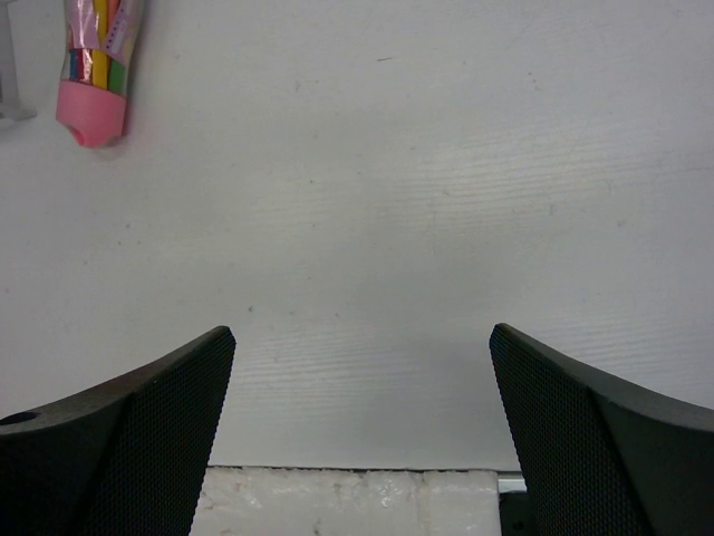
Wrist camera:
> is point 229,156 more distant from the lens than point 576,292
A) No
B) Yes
B
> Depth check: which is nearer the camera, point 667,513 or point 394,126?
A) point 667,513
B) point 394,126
A
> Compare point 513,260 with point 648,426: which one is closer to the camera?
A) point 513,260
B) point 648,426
B
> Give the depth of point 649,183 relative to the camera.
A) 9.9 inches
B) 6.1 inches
A
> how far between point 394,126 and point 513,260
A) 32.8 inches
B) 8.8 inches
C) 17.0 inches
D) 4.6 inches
D
